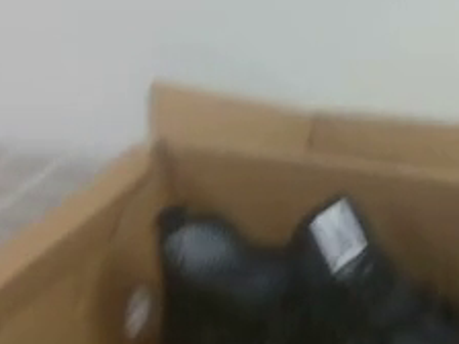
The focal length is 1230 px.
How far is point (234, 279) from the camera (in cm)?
64.1
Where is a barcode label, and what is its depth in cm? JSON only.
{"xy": [337, 228], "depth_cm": 62.7}
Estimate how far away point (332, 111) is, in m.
0.893
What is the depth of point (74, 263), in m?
0.639
